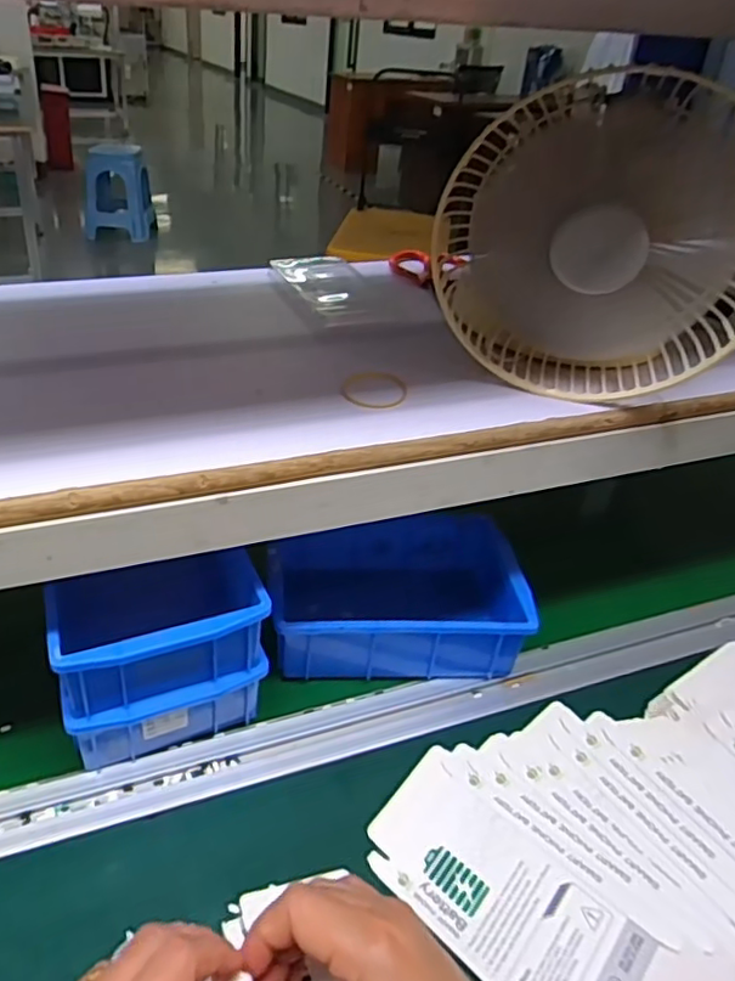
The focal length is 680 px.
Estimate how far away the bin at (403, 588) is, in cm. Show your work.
Opposite edges: (271, 603), (534, 596)
Real span ≈ 21.8 cm
Span in pixels = sqrt((534 - 271)^2 + (603 - 596)^2) = 263 px
Depth = focal length * real span / span in pixels = 680 * 21.8 / 263 = 56.4 cm
